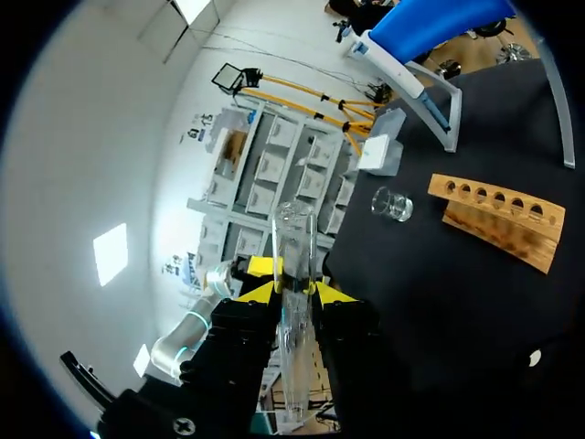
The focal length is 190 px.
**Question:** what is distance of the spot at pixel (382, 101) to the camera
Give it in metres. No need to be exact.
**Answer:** 2.02 metres from the camera.

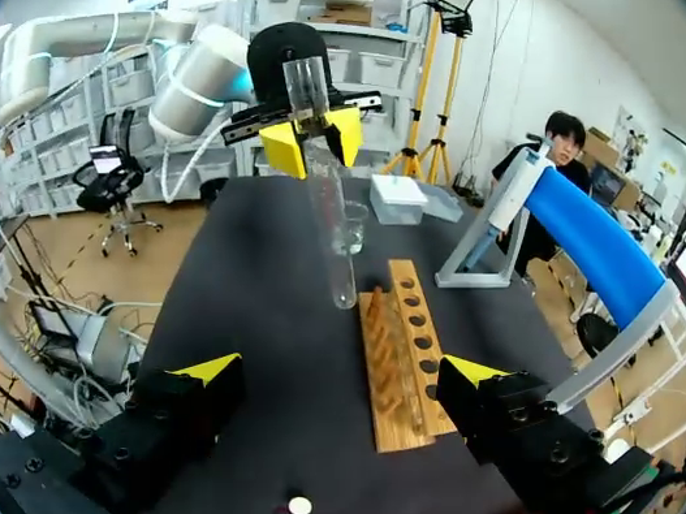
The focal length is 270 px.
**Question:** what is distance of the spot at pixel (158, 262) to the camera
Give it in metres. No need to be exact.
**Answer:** 1.49 metres from the camera.

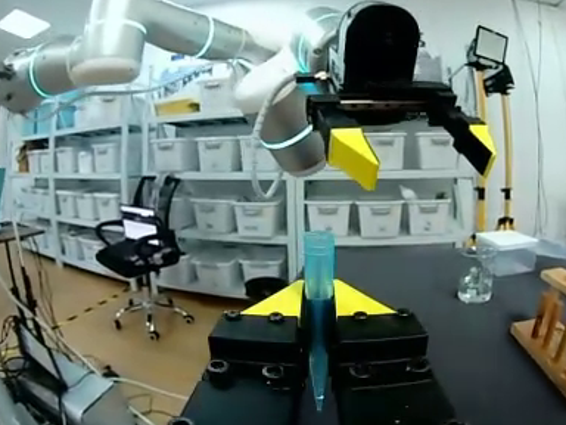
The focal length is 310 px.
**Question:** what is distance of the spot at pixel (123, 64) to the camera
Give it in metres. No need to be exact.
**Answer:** 0.42 metres from the camera.

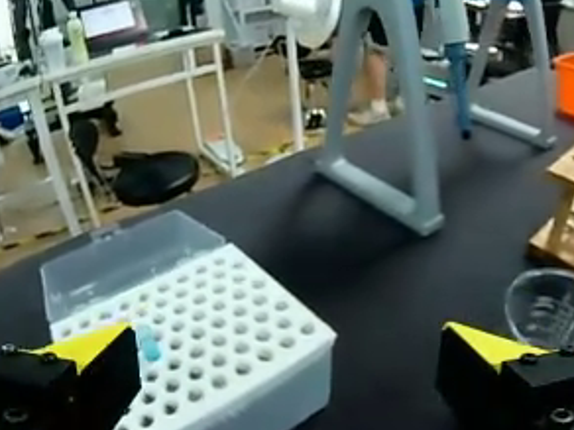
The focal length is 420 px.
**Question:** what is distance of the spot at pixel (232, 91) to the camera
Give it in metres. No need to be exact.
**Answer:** 3.44 metres from the camera.

